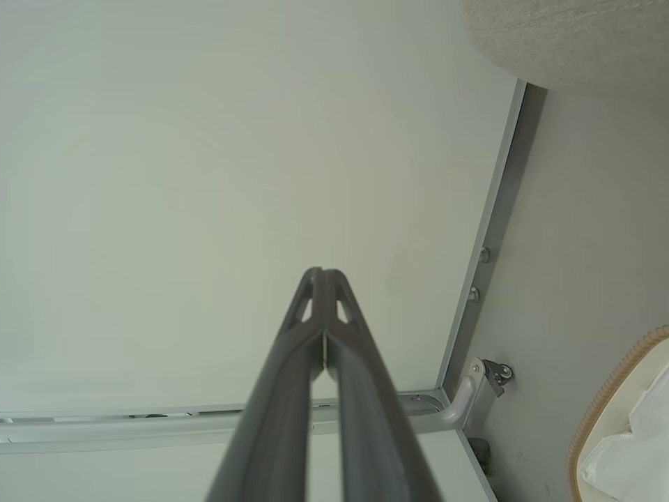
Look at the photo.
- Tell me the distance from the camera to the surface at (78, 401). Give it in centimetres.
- 81.6 centimetres
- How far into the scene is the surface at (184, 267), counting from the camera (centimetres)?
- 68.5 centimetres
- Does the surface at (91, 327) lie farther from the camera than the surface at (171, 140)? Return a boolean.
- True
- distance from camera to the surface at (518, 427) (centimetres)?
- 75.2 centimetres
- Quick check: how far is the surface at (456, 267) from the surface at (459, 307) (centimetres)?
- 11.6 centimetres
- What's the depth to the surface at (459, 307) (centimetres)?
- 84.1 centimetres
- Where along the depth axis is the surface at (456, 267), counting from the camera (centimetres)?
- 78.4 centimetres
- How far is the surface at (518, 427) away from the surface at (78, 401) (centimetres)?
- 105.2 centimetres
